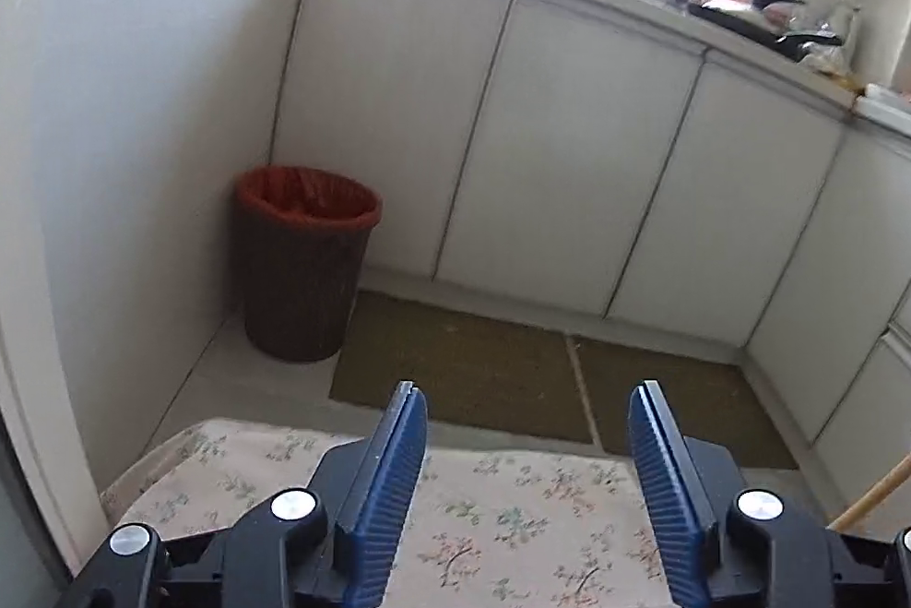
Of the red-lined bin at (306,260) and the white cabinets at (571,171), the more remote from the camera is the white cabinets.
Measured across, the white cabinets at (571,171) comes to 394 millimetres.
